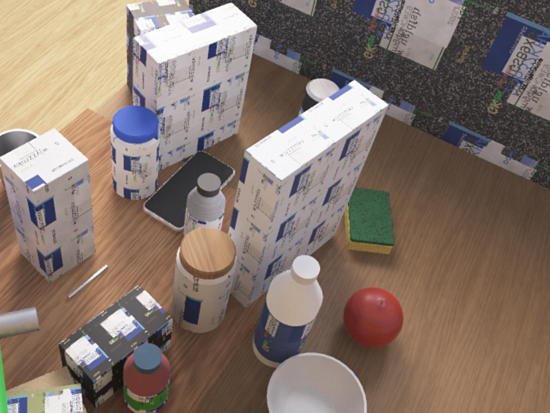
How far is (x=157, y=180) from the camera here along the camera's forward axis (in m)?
0.97

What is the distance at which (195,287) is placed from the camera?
0.76 meters

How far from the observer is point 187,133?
98.6cm

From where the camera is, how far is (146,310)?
77.5 cm

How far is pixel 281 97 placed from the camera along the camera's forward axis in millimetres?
1157

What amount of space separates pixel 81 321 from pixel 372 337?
14.50 inches

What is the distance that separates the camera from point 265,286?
890mm

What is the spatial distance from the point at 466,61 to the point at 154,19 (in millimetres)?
488

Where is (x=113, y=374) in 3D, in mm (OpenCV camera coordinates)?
(-182, 189, 744)

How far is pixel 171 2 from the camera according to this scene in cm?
100.9

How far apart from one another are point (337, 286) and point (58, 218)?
1.280 feet

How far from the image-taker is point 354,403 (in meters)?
0.81

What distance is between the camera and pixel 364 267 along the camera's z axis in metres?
0.96

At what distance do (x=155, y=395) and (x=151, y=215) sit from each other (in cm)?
30.2

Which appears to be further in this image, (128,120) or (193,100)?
(193,100)

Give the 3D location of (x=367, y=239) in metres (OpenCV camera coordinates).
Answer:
(0.134, 0.048, 0.961)

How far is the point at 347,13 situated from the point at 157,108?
15.15 inches

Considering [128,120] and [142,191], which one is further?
[142,191]

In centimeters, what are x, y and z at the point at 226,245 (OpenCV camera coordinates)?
(-5.7, 4.5, 76.8)

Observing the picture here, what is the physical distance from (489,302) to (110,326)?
1.769 ft
